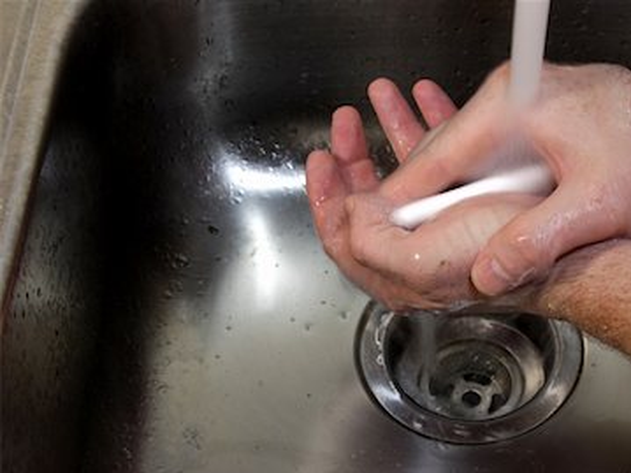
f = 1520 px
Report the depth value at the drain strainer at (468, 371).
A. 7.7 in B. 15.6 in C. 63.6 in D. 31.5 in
D. 31.5 in

